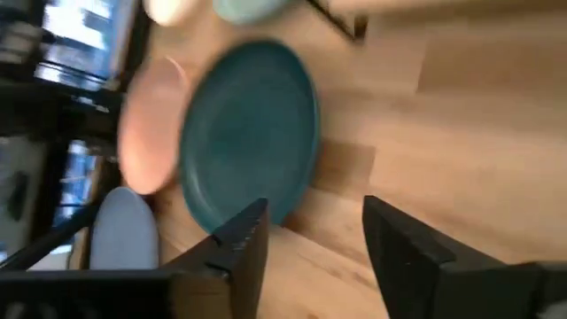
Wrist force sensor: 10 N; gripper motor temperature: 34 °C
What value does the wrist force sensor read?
The wrist force sensor reads 10 N.

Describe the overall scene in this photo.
A camera near a gripper looks at a light wooden surface with several rounded, plate-like items on it, in colours such as dark teal, pink and pale blue-grey. The dark gripper fingers show at the bottom of the view, and the left side has dark shapes with bright patches between them. The picture is somewhat blurry.

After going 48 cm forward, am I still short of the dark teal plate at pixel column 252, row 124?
no

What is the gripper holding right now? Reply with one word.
Nothing

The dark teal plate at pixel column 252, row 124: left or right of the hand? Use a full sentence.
In this image, the dark teal plate at pixel column 252, row 124 sits on the gripper's left.

